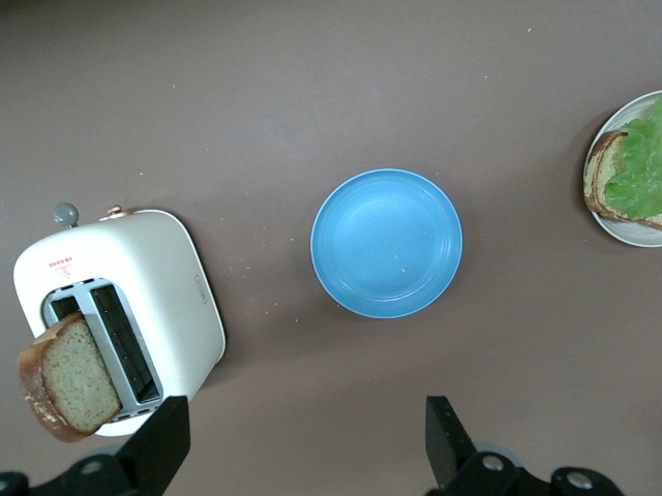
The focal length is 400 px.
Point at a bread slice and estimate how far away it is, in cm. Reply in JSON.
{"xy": [69, 392], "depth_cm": 35.8}
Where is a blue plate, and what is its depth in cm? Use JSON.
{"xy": [387, 231], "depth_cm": 53.9}
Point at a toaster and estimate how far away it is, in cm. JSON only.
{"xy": [127, 269], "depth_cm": 38.7}
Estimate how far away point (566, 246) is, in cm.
55.3
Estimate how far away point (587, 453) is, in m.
0.61
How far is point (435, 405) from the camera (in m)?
0.14
